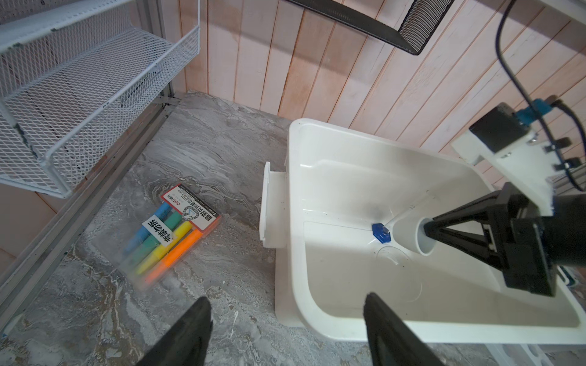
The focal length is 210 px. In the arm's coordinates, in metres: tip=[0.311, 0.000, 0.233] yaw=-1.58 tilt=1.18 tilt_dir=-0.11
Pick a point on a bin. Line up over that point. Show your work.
Bin: at (348, 151)
Where the gripper would land: (240, 350)
Offset right in the image ≈ 0.120 m
Offset up in the image ≈ 0.220 m
Image right, in the arm's axes = (cos(yaw), sin(yaw)) = (cos(-1.58), sin(-1.58)) = (-0.009, -1.000)
Image up, in the arm's axes = (-sin(yaw), cos(yaw)) = (1.000, -0.009)
Move = offset right × image right + offset up × image up = 0.120 × (-0.009, -1.000) + 0.220 × (1.000, -0.009) = (0.219, -0.122) m
New position = tip + move = (0.311, 0.000) + (0.219, -0.122) = (0.530, -0.122) m
Distance to move = √(0.219² + (-0.122)²) = 0.251 m
Lined up to begin with (within 0.02 m)? 0.251 ≥ 0.02, so no
